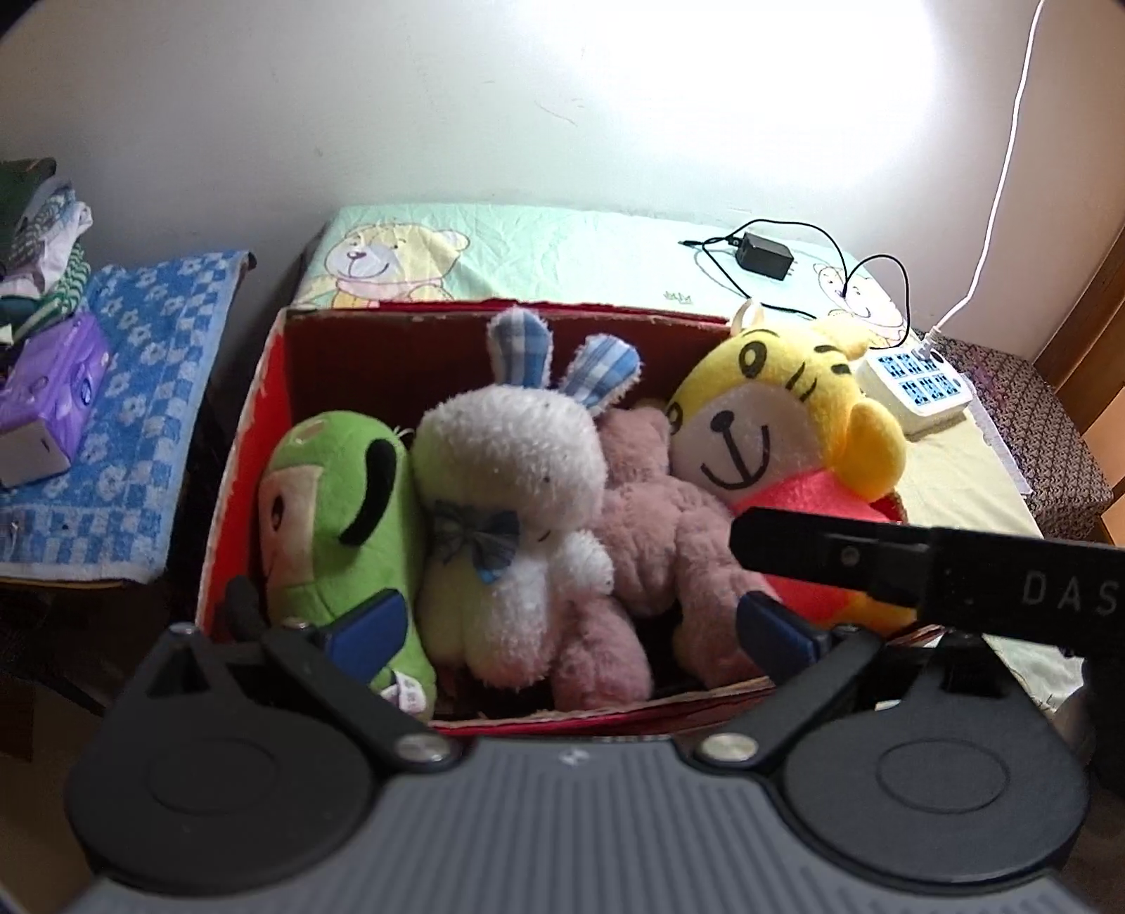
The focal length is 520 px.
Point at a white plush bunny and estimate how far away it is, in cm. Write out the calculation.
Pixel: (510, 465)
Endpoints: (417, 486), (600, 508)
Size in pixels = √((600 - 417)² + (508 - 486)²) = 184 px
True size ≈ 7.2 cm
Distance from the camera = focal length · true size / size in pixels = 520 · 7.2 / 184 = 20.3 cm
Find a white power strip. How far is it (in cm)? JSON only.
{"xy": [923, 391], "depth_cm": 46.2}
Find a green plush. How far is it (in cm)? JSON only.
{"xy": [342, 525], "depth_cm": 16.6}
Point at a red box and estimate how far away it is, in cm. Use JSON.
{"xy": [388, 363], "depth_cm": 24.4}
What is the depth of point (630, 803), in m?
0.05
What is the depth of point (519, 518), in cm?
19.0
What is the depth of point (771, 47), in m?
0.46
